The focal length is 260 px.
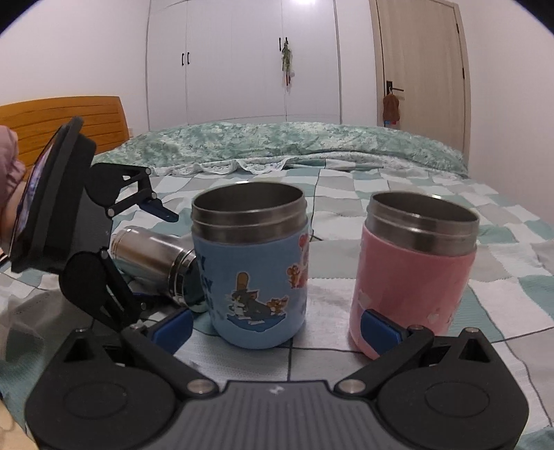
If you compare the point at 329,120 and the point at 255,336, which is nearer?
the point at 255,336

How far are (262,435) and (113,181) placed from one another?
0.805 ft

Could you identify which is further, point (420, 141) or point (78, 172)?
point (420, 141)

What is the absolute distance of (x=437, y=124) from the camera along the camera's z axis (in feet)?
5.685

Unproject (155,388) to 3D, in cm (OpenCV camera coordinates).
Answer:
(-2.9, 3.3, 5.0)

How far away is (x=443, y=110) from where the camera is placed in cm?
166.7

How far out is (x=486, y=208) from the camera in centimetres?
46.6

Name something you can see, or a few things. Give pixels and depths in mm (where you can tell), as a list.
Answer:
- steel cup (152, 257): 235 mm
- pink cup (411, 277): 133 mm
- blue cup (256, 277): 156 mm
- rumpled green quilt (277, 146): 916 mm
- wooden headboard (51, 118)

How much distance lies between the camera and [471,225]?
0.388 feet

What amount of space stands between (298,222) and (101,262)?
171 millimetres

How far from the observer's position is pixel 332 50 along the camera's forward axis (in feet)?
5.244

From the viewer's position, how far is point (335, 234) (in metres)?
0.375

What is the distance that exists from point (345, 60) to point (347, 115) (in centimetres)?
48.7

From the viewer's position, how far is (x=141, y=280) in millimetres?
256

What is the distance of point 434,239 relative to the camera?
4.78 inches

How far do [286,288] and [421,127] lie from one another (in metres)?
2.282

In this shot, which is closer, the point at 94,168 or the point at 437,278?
the point at 437,278

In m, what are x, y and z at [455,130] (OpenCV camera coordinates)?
(1.580, -1.057, 1.721)
